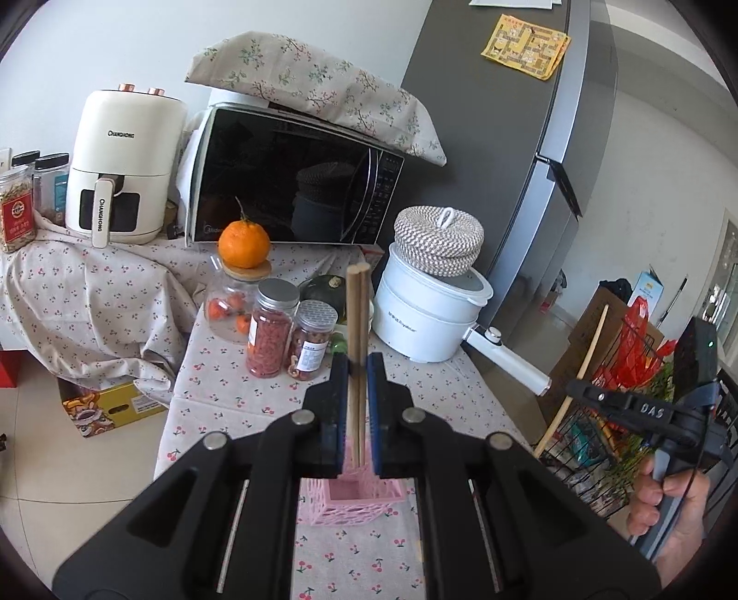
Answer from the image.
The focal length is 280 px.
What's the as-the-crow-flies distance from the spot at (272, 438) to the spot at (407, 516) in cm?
Approx. 32.3 cm.

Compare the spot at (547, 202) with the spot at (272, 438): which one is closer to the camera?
The spot at (272, 438).

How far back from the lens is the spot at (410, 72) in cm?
Approx. 76.1 cm.

